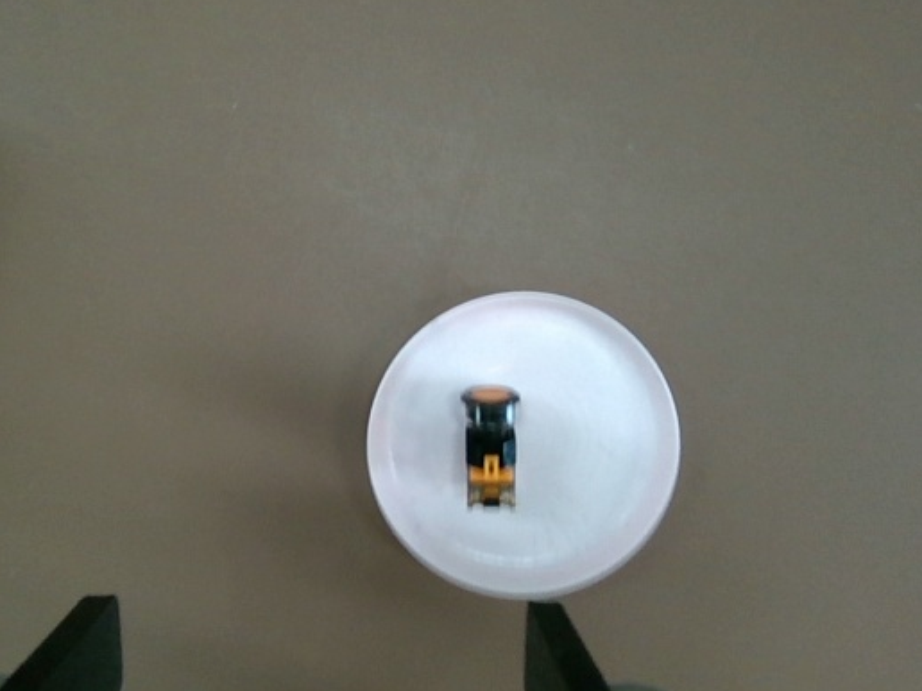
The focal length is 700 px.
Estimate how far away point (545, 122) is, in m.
0.41
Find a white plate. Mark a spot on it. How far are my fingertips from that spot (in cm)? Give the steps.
Where the fingertips would meet: at (329, 618), depth: about 16.4 cm
White plate: at (598, 435), depth: about 42.2 cm
Ahead = object depth - fingertip depth = 42.2 - 16.4 = 25.8 cm
Right of the fingertips: about 14.7 cm
Down from the fingertips: about -1.7 cm
Total distance = sqrt(ahead^2 + right^2 + down^2) = sqrt(25.8^2 + 14.7^2 + (-1.7)^2) = 29.7 cm
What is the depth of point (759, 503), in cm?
42.3
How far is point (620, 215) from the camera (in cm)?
41.2
